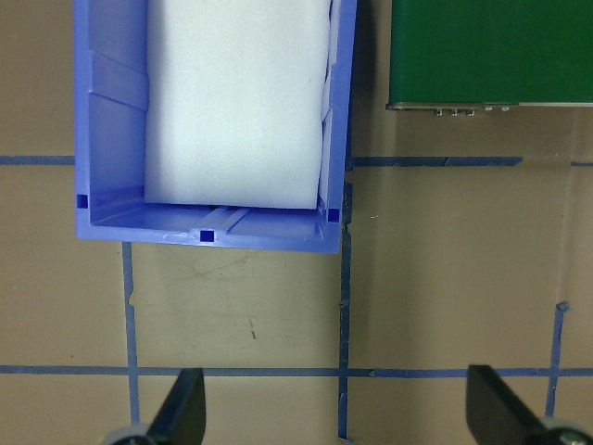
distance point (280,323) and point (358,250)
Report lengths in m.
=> 0.120
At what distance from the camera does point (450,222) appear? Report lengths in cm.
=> 46.3
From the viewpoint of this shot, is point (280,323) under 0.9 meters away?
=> Yep
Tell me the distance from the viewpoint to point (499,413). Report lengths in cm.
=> 11.7
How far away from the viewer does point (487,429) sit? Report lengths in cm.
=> 12.4
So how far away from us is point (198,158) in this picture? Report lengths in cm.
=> 42.1
